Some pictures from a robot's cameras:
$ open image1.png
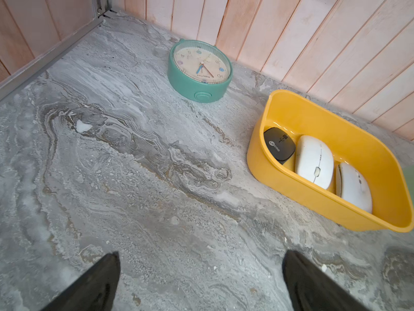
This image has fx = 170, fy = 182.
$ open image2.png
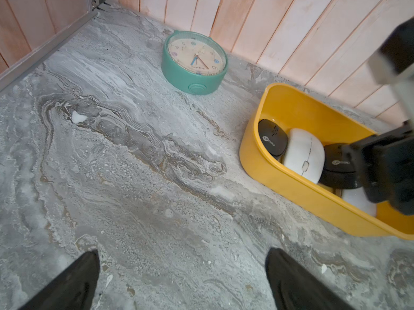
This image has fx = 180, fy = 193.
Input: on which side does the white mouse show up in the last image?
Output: Right.
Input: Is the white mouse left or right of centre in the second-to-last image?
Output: Right.
